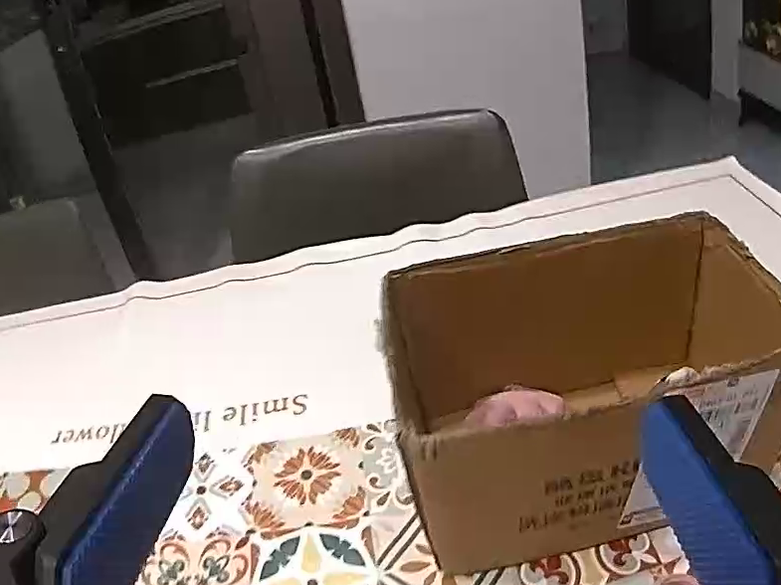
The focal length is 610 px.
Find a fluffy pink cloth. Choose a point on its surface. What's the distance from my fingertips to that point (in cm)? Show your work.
Where the fingertips would meet: pixel (416, 395), depth ≈ 13.1 cm
Fluffy pink cloth: pixel (492, 405), depth ≈ 42.7 cm
Ahead = object depth − fingertip depth = 42.7 − 13.1 = 29.6 cm
Right of the fingertips ≈ 5.5 cm
Down from the fingertips ≈ 8.7 cm
Straight-line distance = √(ahead² + right² + down²) = √(29.6² + 5.5² + 8.7²) = 31.3 cm
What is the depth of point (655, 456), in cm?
10.6
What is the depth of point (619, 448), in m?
0.290
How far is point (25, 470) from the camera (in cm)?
46.8
